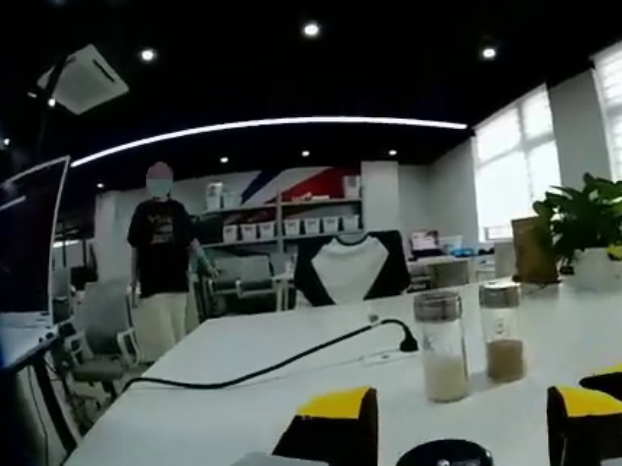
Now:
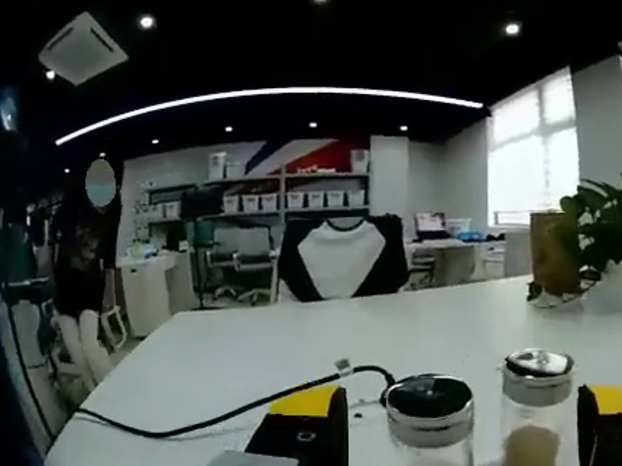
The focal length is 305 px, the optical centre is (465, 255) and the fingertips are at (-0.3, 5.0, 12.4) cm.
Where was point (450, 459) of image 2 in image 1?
[451, 352]
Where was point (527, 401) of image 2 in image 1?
[497, 305]
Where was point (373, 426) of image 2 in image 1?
[397, 361]
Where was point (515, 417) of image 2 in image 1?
[493, 331]
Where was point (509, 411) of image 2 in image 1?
[488, 325]
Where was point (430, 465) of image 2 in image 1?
[437, 357]
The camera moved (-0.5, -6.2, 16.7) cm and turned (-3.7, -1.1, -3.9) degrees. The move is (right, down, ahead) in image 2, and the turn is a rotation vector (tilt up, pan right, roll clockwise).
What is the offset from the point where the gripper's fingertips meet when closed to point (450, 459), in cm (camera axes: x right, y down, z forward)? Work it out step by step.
Same point in image 1: (451, 352)
Lens distortion: too large to triangulate
Depth by eye: about 15.3 cm
Right of the camera: about -0.9 cm
Down from the camera: about 12.2 cm
From the fingertips = (right, down, depth) - fingertips = (-0.9, 12.2, 15.3) - (-0.3, 5.0, 12.4) = (-0.6, 7.2, 2.9) cm
Between the fingers? no
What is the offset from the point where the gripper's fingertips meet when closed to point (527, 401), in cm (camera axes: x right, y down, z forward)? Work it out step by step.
Same point in image 1: (497, 305)
Lens distortion: too large to triangulate
Depth by eye: about 19.1 cm
Right of the camera: about 4.3 cm
Down from the camera: about 10.1 cm
From the fingertips = (right, down, depth) - fingertips = (4.3, 10.1, 19.1) - (-0.3, 5.0, 12.4) = (4.6, 5.1, 6.7) cm
Between the fingers? no
